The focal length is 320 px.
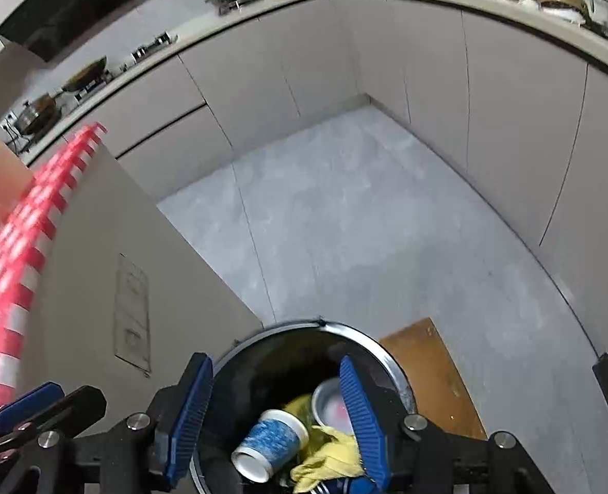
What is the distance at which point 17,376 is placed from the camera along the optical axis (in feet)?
0.575

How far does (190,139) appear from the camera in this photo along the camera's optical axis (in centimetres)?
166.7

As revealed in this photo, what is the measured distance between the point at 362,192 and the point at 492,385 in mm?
956

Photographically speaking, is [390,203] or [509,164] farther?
[390,203]

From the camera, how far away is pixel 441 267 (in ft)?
3.496

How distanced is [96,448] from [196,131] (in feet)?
5.992

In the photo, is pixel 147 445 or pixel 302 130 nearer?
pixel 147 445

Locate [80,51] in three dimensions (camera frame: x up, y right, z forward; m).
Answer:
(1.346, -1.399, 1.393)

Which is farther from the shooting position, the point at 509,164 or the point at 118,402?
the point at 509,164

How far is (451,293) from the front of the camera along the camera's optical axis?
996mm

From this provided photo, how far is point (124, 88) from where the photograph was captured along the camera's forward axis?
1300 mm

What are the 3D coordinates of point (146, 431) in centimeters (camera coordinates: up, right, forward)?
(-4.7, -4.0, 6.4)

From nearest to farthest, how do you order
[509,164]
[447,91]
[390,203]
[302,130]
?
[509,164], [447,91], [390,203], [302,130]

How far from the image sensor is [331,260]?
122.5cm

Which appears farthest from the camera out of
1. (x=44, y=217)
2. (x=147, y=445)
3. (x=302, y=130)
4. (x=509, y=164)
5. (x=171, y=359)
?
(x=302, y=130)

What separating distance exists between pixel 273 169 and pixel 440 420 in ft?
4.898

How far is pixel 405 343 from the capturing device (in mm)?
530

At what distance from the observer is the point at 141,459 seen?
5.5cm

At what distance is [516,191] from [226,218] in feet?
4.296

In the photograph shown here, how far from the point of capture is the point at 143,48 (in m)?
1.409

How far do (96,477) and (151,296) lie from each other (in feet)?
1.645

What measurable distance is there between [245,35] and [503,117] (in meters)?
1.248

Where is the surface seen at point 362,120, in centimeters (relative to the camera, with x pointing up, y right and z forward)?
(74.4, 35.4, 174.6)
